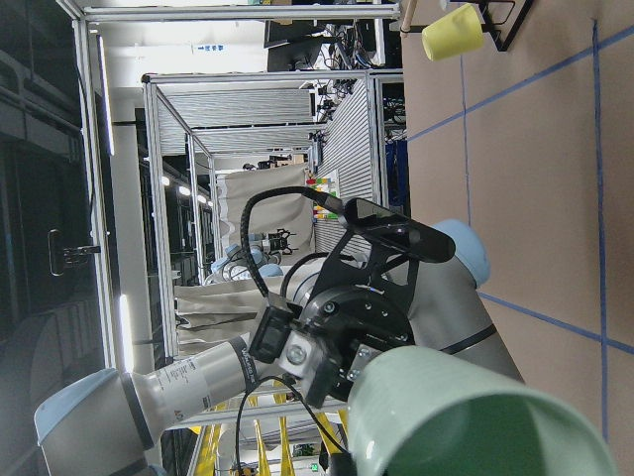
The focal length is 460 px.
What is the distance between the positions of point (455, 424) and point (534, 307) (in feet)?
2.248

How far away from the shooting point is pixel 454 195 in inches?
43.41

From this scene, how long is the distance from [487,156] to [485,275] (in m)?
0.546

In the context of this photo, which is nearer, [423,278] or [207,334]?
[423,278]

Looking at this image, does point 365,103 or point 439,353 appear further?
point 365,103

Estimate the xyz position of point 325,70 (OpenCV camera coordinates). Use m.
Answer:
(0.032, -0.744, 2.059)

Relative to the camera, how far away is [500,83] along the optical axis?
85.4 centimetres

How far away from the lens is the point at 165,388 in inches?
22.49

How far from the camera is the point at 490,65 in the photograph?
34.84 inches

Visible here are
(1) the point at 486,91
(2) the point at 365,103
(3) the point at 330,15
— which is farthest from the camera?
(2) the point at 365,103

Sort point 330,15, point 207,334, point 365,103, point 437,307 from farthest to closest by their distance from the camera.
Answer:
point 365,103
point 207,334
point 330,15
point 437,307

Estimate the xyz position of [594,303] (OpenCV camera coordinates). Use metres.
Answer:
(0.397, 0.097, 0.656)

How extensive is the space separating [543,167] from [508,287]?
253mm

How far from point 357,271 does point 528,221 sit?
55.8 centimetres

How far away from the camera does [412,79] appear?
1323mm

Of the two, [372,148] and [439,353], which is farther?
[372,148]

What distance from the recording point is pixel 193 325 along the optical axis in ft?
6.455

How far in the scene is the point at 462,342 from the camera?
415 mm

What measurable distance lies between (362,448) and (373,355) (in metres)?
0.133

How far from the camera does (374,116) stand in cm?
204.5

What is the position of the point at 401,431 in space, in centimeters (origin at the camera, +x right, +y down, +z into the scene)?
(2.6, 6.1, 14.3)

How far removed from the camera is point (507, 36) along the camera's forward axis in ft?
2.628

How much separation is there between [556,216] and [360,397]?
0.644 m
